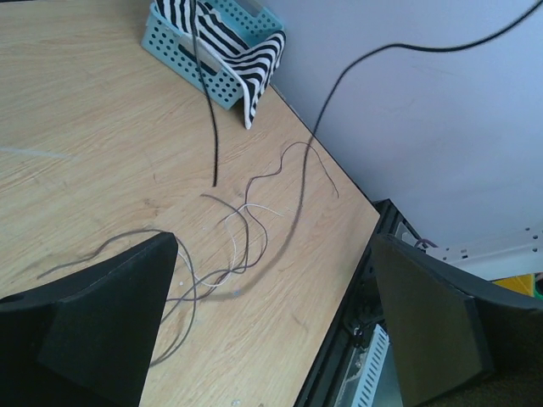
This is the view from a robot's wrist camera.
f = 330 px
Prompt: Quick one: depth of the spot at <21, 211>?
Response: 0.371 m

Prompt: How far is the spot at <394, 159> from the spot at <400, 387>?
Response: 0.759 m

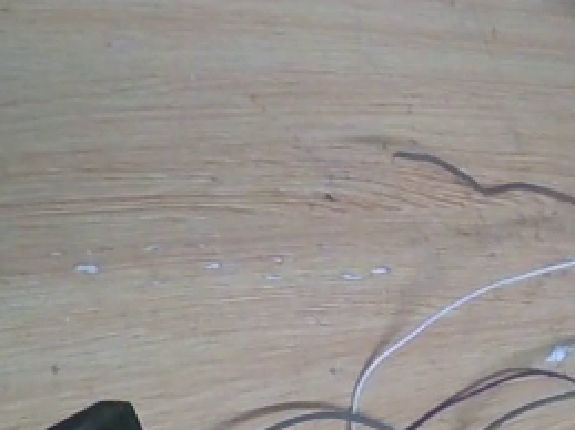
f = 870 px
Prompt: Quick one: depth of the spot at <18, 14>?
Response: 0.387 m

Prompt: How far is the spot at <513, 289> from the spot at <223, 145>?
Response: 0.160 m

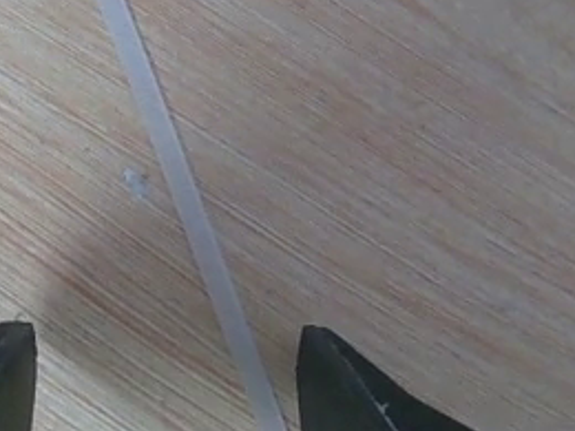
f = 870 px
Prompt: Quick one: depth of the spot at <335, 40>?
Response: 0.151 m

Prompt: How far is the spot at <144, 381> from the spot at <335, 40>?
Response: 0.068 m

